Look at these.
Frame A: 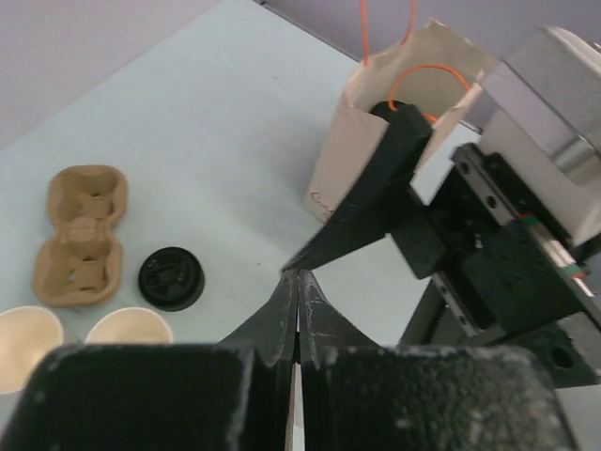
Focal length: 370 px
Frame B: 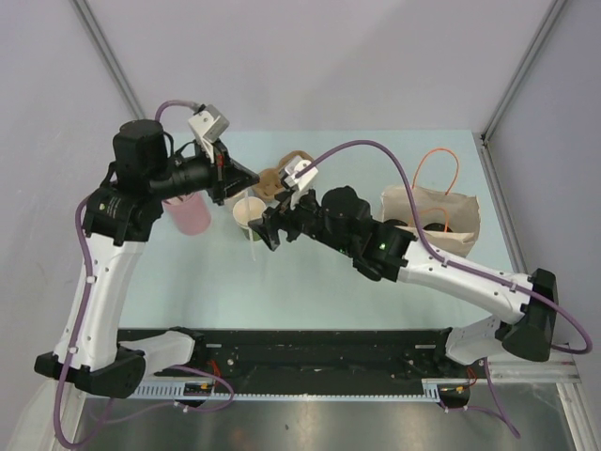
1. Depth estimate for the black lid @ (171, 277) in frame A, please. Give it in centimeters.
~51.0 cm
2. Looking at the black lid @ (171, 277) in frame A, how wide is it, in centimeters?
~8.7 cm
